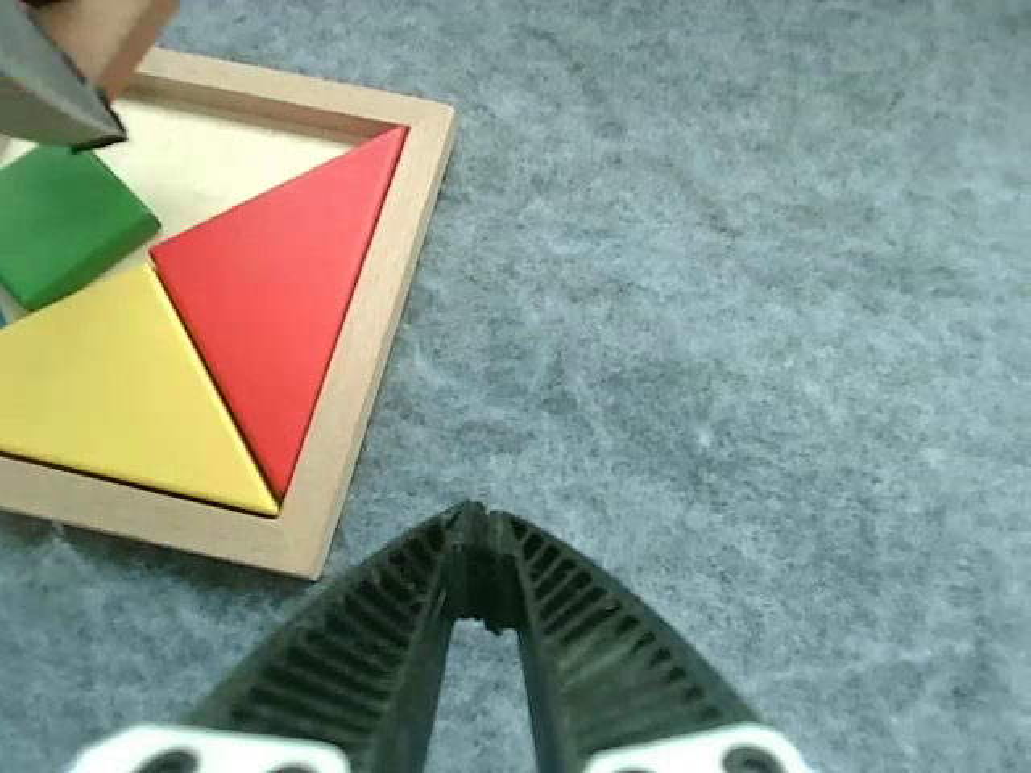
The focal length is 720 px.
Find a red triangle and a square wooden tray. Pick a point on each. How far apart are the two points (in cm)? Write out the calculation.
Red triangle: pixel (260, 281), depth ≈ 16.5 cm
Square wooden tray: pixel (205, 113), depth ≈ 18.9 cm
Difference in the image plane ≈ 5.2 cm
Depth difference = 18.9 - 16.5 = 2.4 cm
Straight-line distance = √(difference in the image plane² + depth difference²) = √(5.2² + 2.4²) = 5.7 cm
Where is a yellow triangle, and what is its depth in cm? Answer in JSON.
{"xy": [108, 395], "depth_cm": 15.4}
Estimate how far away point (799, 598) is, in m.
0.153
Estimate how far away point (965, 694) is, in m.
0.146
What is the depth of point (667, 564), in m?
0.155
